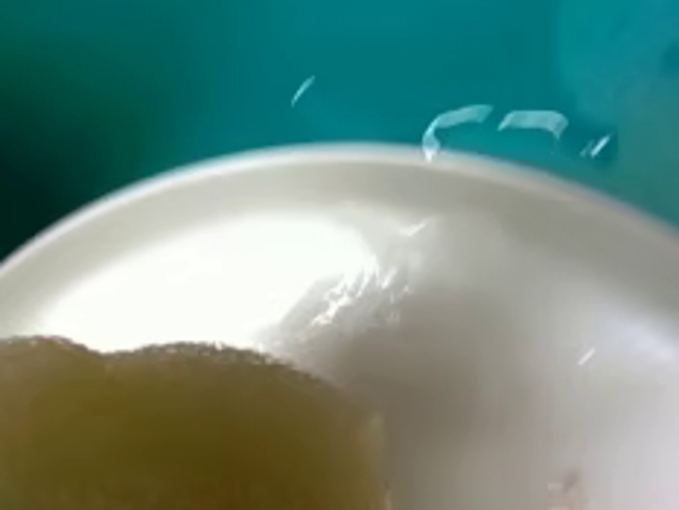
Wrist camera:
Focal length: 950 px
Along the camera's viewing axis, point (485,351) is 17.2 centimetres out.
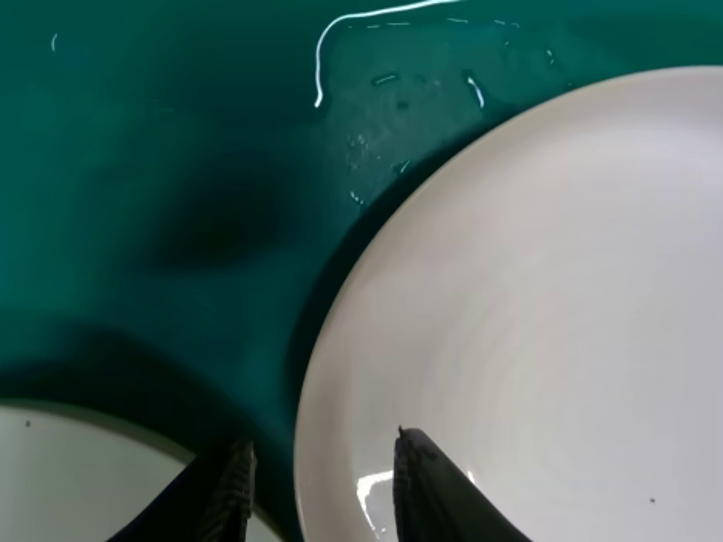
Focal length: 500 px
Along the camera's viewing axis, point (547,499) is 15.7 centimetres out.
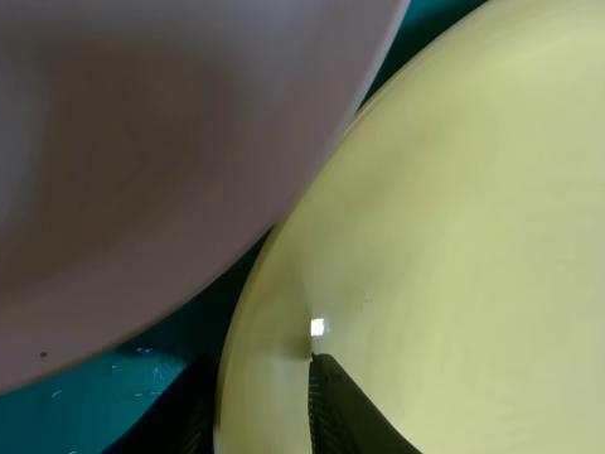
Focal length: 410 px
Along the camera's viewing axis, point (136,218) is 7.9 centimetres out.
